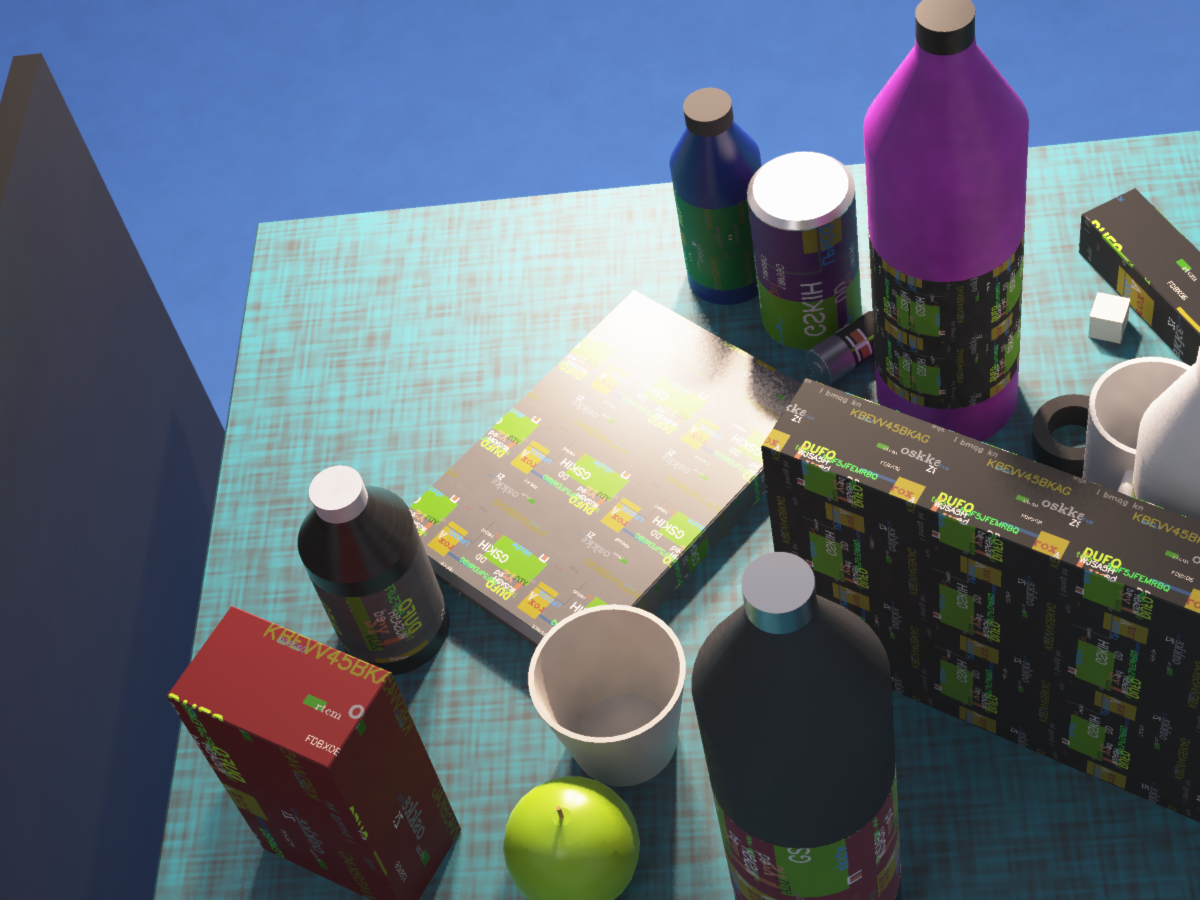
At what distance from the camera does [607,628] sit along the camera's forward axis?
43.06 inches

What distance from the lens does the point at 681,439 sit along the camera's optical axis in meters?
1.210

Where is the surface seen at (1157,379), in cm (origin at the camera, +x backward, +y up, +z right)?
(-111.0, 4.0, 31.7)

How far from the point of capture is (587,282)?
1.336 meters

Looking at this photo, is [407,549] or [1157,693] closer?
[1157,693]

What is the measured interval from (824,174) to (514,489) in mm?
272

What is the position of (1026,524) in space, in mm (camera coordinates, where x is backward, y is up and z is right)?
(-936, -36, 205)

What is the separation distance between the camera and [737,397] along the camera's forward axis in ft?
4.015

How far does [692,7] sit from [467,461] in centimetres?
174.0

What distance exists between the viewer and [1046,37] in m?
2.681

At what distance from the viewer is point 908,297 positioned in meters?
1.108

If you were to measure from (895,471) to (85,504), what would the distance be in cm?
60.7

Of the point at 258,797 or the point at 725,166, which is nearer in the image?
the point at 258,797

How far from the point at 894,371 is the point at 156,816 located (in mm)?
628

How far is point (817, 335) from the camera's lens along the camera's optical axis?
4.114 ft

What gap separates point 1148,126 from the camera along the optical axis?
2.553 meters

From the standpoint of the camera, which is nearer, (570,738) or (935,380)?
(570,738)
